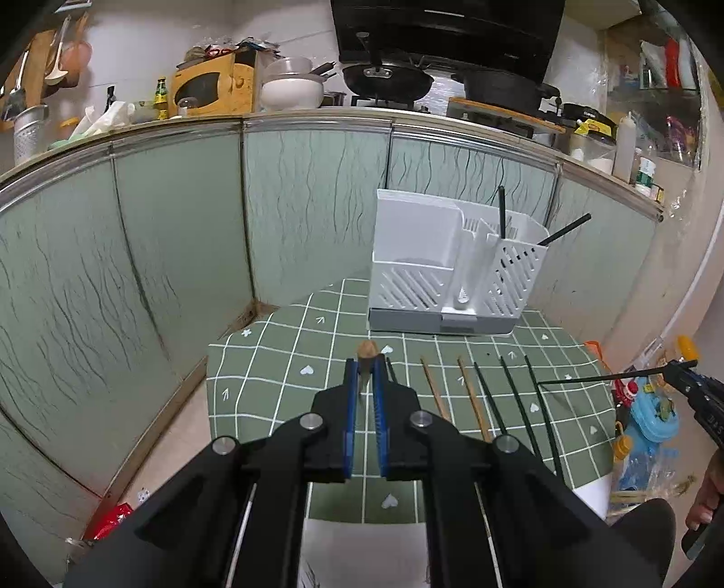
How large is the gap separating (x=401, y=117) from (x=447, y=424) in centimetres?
71.6

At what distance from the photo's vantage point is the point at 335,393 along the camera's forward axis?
0.314ft

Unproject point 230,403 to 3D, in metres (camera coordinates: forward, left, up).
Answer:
(0.277, 0.151, -0.118)

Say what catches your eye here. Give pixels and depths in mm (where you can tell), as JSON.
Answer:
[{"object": "green checked cloth", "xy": [281, 362], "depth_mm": 329}, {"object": "wooden chopstick", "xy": [366, 350]}]

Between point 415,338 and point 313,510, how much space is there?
0.877ft

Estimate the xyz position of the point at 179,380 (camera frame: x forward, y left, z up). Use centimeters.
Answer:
(66.1, 53.2, -23.4)

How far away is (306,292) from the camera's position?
37.26 inches

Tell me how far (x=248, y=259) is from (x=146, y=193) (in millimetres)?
505

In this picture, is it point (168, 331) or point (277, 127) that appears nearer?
point (168, 331)

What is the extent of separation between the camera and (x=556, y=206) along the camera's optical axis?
57.2 cm

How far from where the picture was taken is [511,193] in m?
0.607

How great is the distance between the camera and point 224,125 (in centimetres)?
60.2

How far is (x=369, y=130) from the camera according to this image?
2.015 feet

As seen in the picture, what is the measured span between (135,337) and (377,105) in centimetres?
108.2

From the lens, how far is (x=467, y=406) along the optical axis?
29.7 cm

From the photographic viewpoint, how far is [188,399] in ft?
2.356

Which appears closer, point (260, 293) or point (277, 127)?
point (277, 127)

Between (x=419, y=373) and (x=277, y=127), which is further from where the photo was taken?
(x=277, y=127)
